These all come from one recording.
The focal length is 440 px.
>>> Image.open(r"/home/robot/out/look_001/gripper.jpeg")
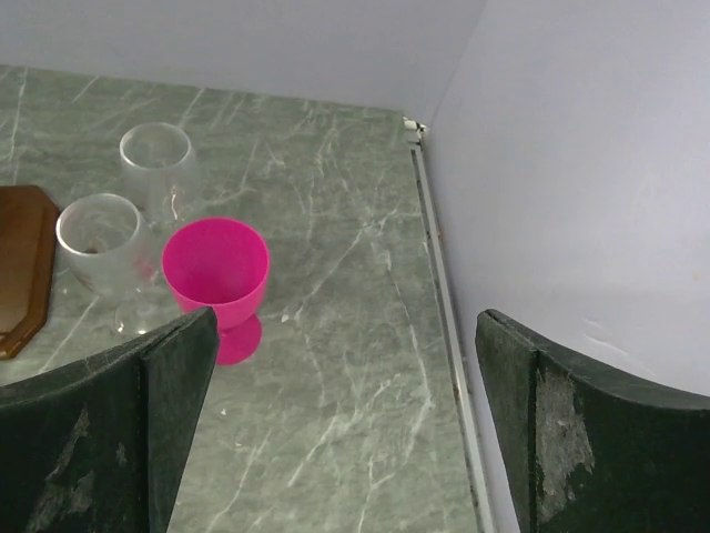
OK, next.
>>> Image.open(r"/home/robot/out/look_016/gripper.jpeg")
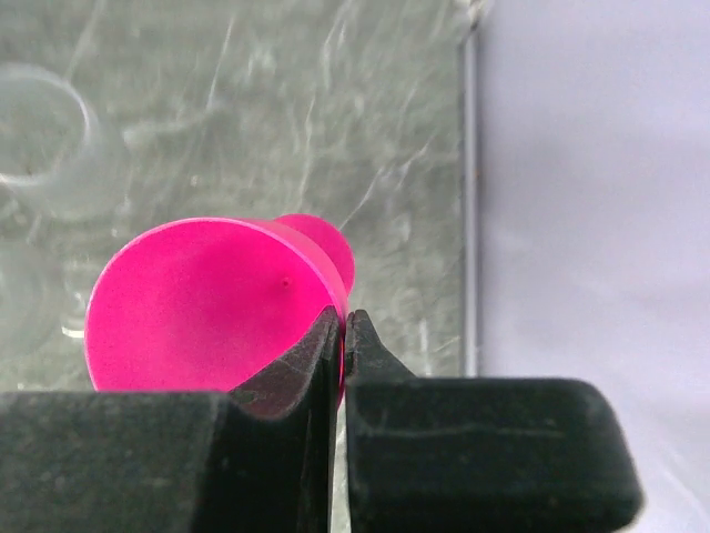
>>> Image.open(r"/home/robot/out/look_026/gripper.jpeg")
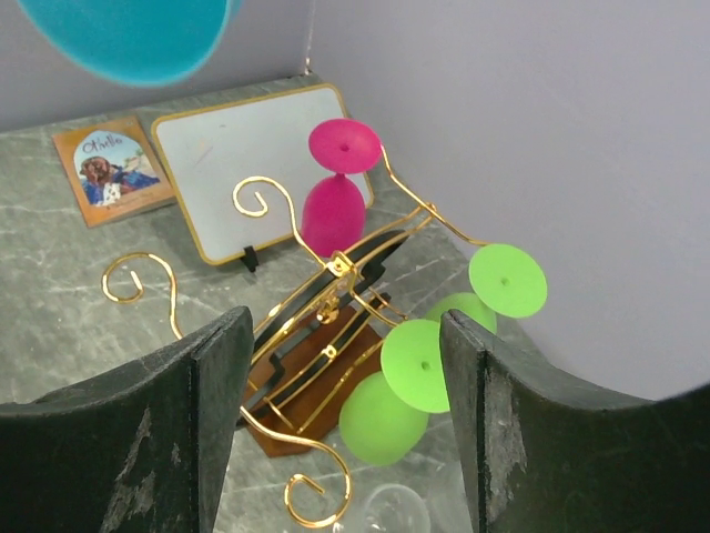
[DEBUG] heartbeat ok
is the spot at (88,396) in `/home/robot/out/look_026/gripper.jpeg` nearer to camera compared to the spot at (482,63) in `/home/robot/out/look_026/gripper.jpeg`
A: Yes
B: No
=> A
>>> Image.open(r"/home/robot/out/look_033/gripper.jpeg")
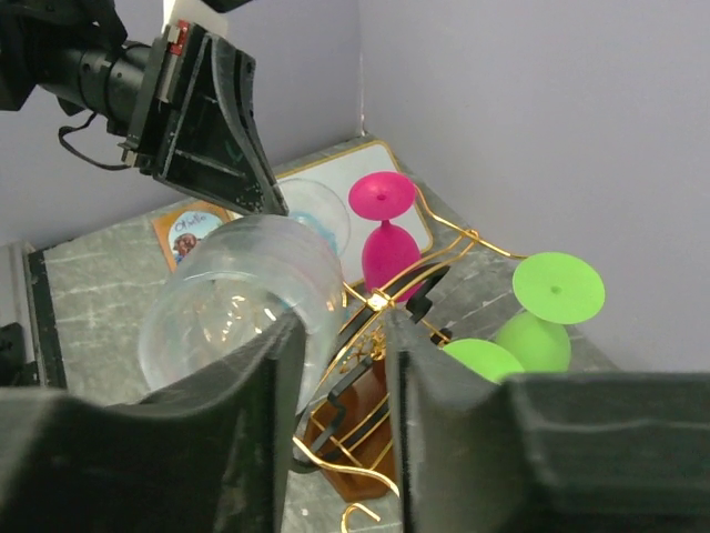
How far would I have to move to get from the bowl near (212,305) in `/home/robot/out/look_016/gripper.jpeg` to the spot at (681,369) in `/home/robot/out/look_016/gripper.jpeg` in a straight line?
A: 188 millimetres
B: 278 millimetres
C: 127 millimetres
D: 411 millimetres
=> B
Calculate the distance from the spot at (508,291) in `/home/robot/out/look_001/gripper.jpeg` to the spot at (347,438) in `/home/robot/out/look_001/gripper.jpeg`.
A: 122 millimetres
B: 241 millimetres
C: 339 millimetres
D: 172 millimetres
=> B
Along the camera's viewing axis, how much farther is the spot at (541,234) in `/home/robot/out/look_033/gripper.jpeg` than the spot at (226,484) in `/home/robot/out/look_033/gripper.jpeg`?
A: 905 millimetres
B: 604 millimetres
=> B
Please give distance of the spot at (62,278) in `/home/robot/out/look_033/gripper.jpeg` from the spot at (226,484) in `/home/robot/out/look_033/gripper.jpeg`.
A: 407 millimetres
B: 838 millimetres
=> B
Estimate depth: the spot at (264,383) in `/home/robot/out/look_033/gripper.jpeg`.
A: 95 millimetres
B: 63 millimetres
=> A
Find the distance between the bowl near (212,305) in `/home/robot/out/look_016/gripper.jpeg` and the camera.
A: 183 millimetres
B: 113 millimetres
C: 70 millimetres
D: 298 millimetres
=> A
